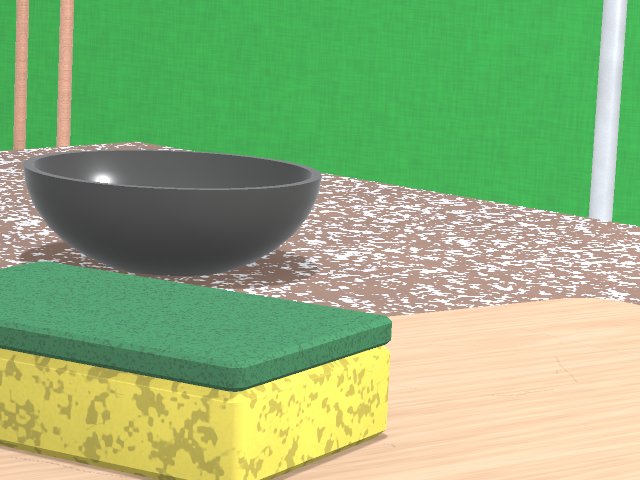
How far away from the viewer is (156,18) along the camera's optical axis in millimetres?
3516

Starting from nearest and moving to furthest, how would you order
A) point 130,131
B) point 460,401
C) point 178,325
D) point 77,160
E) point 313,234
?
point 178,325, point 460,401, point 77,160, point 313,234, point 130,131

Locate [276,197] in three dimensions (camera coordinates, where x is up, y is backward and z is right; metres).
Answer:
(0.013, -0.636, -0.013)

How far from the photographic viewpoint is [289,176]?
69.2cm

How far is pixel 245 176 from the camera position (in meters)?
0.706

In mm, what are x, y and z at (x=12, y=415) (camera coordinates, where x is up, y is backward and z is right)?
(-37, -440, -64)

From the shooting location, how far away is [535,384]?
0.526 metres

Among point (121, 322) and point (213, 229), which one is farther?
point (213, 229)

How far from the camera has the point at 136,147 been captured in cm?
97.2

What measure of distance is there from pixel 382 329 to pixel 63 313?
0.069 m

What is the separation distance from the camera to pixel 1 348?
1.446ft

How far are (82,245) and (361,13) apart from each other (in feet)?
8.971

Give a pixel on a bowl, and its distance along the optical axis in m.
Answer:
(167, 214), 0.624 m

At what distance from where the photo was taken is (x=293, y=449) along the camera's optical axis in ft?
1.416

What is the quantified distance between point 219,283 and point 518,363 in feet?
0.416

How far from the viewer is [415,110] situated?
3.333m

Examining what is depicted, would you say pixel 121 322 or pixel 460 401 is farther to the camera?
pixel 460 401
